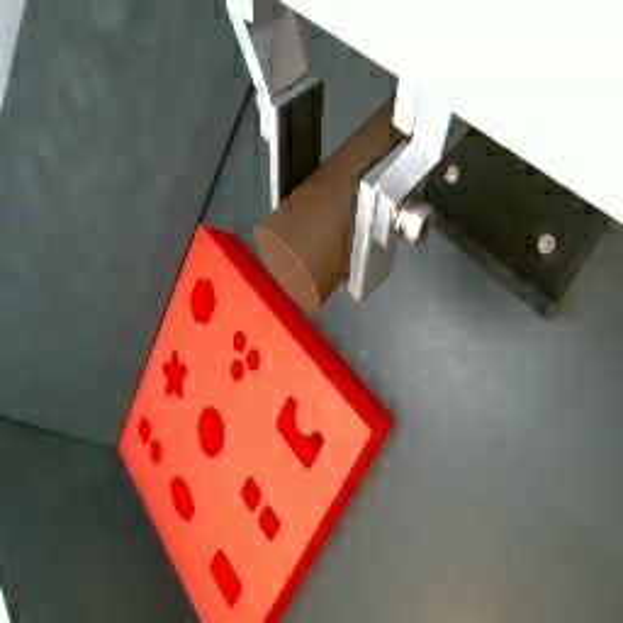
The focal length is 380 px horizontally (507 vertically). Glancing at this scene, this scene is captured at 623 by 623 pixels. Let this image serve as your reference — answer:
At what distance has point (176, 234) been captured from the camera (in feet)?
1.46

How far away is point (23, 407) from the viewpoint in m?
0.49

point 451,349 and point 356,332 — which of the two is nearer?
point 451,349

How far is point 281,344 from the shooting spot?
32.3cm

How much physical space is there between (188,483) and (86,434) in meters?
0.23

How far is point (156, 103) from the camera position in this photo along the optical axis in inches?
15.63

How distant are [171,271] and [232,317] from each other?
14.7 centimetres

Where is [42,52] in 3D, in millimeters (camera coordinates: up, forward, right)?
(192, 368, -255)

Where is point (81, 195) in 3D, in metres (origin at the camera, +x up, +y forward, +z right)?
(0.098, 0.415, -0.245)

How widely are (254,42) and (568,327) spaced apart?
9.72 inches

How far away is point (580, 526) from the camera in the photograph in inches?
9.86

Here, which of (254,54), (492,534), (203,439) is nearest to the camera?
(254,54)

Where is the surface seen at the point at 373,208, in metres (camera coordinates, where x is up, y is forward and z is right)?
(0.025, 0.119, 0.022)

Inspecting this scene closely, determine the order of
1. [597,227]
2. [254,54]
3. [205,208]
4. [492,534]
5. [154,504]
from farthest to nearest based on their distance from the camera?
[205,208]
[154,504]
[492,534]
[597,227]
[254,54]

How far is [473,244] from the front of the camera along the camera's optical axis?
23.8 centimetres

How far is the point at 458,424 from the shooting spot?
29.3 cm

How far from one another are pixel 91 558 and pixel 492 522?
42.6cm

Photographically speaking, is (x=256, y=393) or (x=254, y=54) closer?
(x=254, y=54)

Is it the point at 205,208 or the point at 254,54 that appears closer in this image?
the point at 254,54

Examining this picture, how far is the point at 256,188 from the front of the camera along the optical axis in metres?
0.41

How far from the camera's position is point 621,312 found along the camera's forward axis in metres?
0.24

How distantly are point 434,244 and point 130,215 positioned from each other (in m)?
0.33

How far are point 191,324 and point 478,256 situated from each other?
0.27 m
